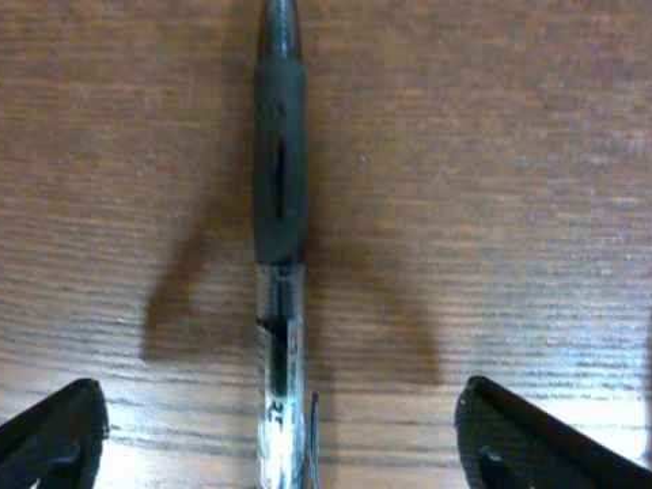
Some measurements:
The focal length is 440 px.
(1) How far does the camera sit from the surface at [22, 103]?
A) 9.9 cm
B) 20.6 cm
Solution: A) 9.9 cm
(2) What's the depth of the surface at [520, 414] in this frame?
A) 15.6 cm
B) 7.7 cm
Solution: B) 7.7 cm
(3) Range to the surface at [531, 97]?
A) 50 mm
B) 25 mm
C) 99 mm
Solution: C) 99 mm
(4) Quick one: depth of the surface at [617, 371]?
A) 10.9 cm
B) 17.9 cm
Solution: A) 10.9 cm
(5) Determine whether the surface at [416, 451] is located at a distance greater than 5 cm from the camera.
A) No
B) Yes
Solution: B) Yes
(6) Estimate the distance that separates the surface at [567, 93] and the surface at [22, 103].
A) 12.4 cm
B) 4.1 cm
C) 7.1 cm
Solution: A) 12.4 cm
